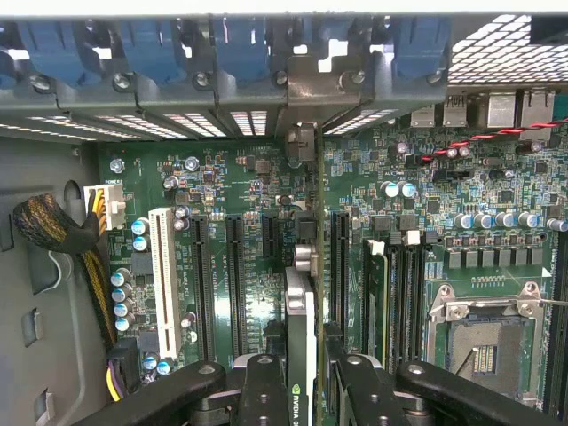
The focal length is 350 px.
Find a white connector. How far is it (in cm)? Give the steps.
Pixel: (115, 206)
Opposite edges: (103, 184), (106, 228)
Size in the image = √((106 - 103)² + (228 - 184)²) = 44 px
Physical size ≈ 2.3 cm
Distance = focal length × physical size / size in the image = 350 × 2.3 / 44 = 18.3 cm
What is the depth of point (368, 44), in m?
0.090
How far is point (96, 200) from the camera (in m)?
0.172
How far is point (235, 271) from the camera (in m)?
0.208
